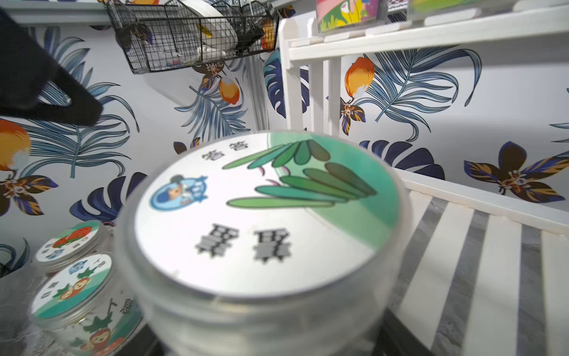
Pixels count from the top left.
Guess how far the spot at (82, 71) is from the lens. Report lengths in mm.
414
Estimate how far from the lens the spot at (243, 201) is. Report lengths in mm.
81
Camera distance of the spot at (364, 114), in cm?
52.3
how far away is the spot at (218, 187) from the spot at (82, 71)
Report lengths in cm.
53.9
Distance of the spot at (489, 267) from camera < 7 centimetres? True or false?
False
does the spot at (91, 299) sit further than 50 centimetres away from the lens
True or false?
False
